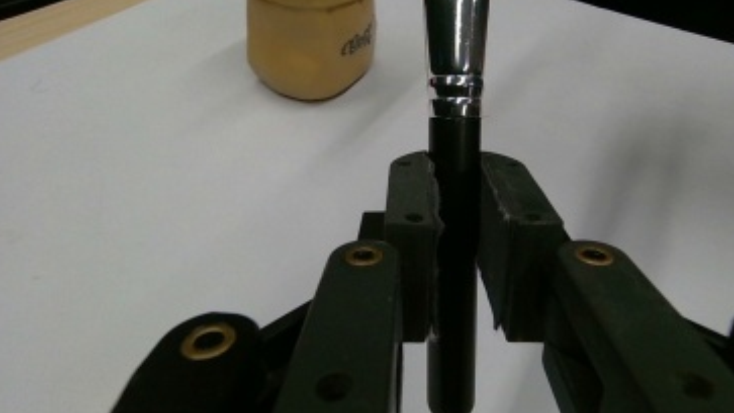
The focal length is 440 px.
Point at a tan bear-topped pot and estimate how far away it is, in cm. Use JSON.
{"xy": [310, 33], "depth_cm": 24.2}
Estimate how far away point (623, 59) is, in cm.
35.0
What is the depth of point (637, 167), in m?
0.262
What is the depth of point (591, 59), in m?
0.345
